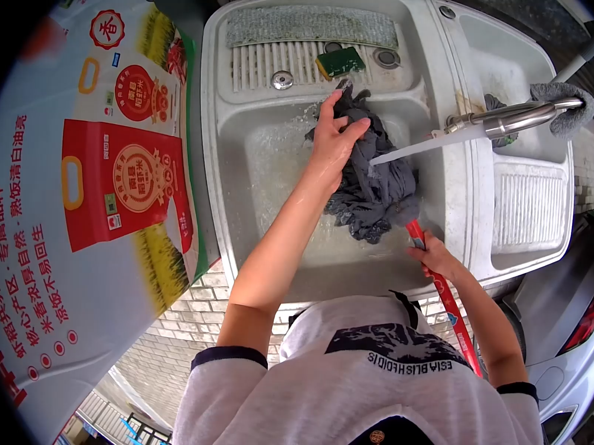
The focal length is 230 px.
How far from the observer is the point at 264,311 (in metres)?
0.29

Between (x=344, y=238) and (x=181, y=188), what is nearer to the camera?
(x=181, y=188)

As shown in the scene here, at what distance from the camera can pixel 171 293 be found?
290 mm

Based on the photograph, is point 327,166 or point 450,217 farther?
point 450,217

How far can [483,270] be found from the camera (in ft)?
1.39

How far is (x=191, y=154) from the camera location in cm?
38.2

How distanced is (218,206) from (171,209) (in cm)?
13.9

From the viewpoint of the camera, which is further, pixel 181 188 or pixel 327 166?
pixel 181 188

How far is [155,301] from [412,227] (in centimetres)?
47.3

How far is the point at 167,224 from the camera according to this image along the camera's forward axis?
12.08 inches

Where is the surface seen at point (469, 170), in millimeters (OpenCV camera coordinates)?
(369, -122, 385)

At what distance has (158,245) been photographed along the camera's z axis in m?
0.28

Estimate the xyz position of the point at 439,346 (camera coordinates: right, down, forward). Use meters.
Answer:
(0.155, 0.137, 0.189)

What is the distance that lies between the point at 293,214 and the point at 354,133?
127mm

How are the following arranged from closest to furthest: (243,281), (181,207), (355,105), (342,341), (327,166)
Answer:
1. (342,341)
2. (327,166)
3. (243,281)
4. (181,207)
5. (355,105)

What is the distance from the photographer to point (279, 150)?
0.59 meters

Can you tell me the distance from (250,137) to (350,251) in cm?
41.6

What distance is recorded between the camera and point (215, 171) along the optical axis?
0.44 metres

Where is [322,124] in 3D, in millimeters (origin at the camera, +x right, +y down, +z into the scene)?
(31, -129, 280)

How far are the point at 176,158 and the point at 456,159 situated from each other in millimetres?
538

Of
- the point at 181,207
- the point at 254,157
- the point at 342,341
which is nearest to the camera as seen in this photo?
the point at 342,341

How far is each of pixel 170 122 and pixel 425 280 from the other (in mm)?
612

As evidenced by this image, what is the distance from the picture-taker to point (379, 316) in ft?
1.10
